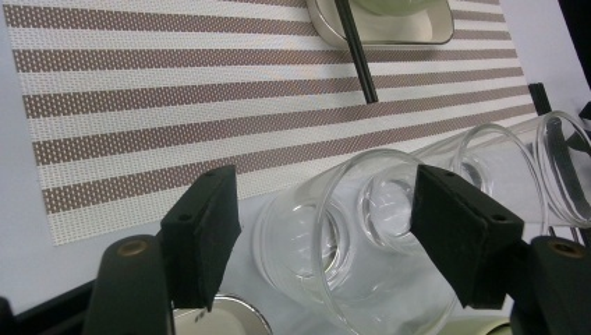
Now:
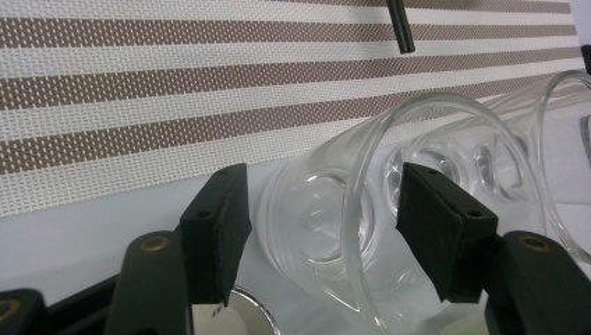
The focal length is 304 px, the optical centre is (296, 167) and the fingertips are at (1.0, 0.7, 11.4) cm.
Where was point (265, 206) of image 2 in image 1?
[259, 232]
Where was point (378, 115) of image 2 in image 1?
[353, 153]
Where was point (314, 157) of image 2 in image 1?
[300, 190]
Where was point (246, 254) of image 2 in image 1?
[241, 269]
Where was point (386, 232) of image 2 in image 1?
[360, 251]
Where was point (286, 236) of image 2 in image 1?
[276, 256]
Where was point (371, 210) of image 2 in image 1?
[346, 233]
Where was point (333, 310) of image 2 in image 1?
[320, 315]
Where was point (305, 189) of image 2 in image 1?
[292, 217]
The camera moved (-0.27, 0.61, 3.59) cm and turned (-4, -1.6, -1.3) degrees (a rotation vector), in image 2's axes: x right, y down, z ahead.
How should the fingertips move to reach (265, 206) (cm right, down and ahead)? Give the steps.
Match in image 1: (259, 232)
Lens distortion: small
Without the rotation = (259, 232) rotated by (4, 1.6, 1.3) degrees = (267, 209)
Disparity in y = 209 − 206 = 3 px, too small to triangulate
Depth ≈ 14.4 cm
Right of the camera = (x − centre x) × depth ÷ focal length = (265 − 296) × 14.4 ÷ 304 = -1.5 cm
Down from the camera = (y − centre y) × depth ÷ focal length = (206 − 167) × 14.4 ÷ 304 = 1.8 cm
From the fingertips = (right, down, depth) − fingertips = (-1.5, 1.8, 14.4) − (1.0, 0.7, 11.4) = (-2.5, 1.1, 3.0) cm
Would the fingertips close on that exact spot? no
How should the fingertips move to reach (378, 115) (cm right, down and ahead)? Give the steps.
Match in image 1: (353, 153)
Lens distortion: small
Without the rotation = (353, 153) rotated by (4, 1.6, 1.3) degrees = (363, 133)
Disparity in y = 133 − 115 = 18 px
Pixels from centre = 133 − 167 = -34 px
Depth = (focal length × move down − pixels from centre × move ahead) ÷ disparity = (304 × 0.61 − (-34) × 3.59) ÷ 18 = (185.44 − (-122.06)) ÷ 18 = 307.5 ÷ 18 = 17.1 cm
Right of the camera = (x − centre x) × depth ÷ focal length = (378 − 296) × 17.1 ÷ 304 = 4.6 cm
Down from the camera = (y − centre y) × depth ÷ focal length = (115 − 167) × 17.1 ÷ 304 = -2.9 cm
From the fingertips = (right, down, depth) − fingertips = (4.6, -2.9, 17.1) − (1.0, 0.7, 11.4) = (3.6, -3.6, 5.7) cm
Would the fingertips close on that exact spot? no
